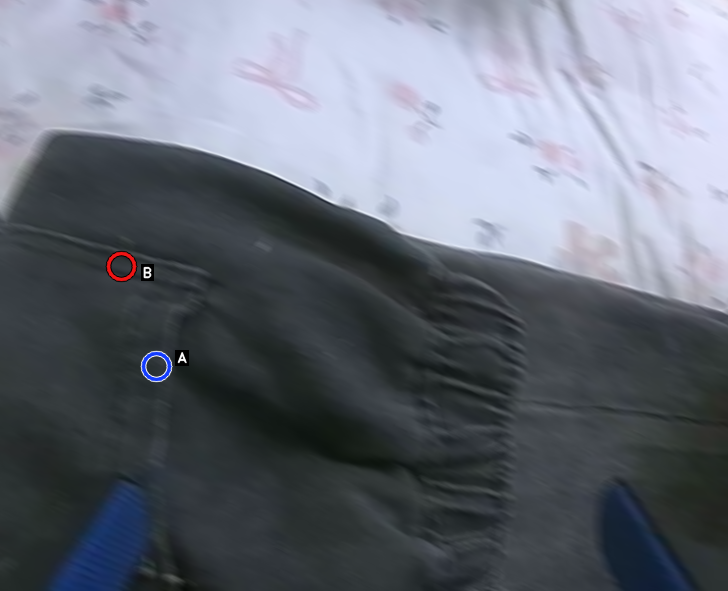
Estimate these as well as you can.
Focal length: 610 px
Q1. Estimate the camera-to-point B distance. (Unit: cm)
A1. 19.7 centimeters.

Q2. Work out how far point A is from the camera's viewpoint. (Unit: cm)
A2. 18.6 centimeters.

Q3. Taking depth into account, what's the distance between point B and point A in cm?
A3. 3.8 centimeters.

